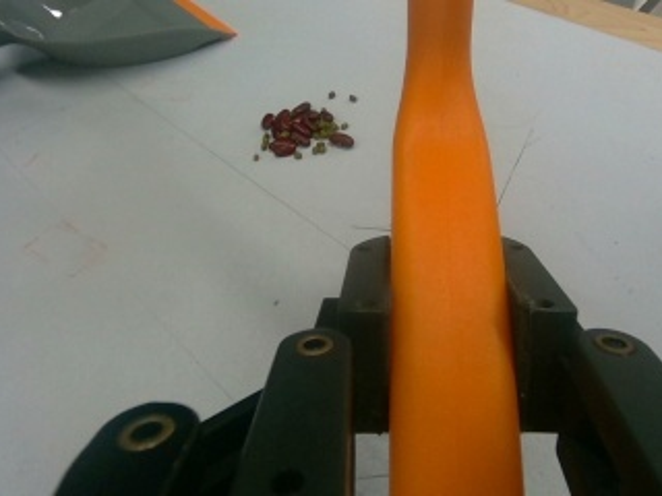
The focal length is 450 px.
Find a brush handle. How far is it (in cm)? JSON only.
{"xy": [445, 207], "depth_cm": 9.7}
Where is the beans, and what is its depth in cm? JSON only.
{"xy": [301, 129], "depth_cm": 30.1}
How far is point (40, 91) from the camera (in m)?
0.343
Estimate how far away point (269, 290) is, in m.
0.230
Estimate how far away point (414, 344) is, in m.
0.081
